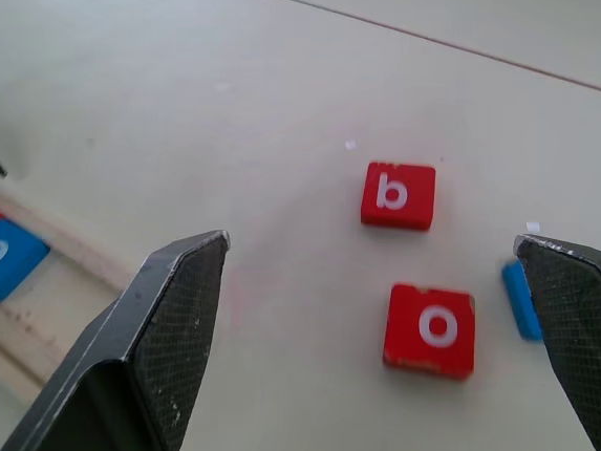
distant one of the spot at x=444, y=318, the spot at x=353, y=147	spot at x=353, y=147
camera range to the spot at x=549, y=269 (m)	0.087
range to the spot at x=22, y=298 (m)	0.177
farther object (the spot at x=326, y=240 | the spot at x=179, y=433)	spot at x=326, y=240
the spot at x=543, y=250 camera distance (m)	0.089
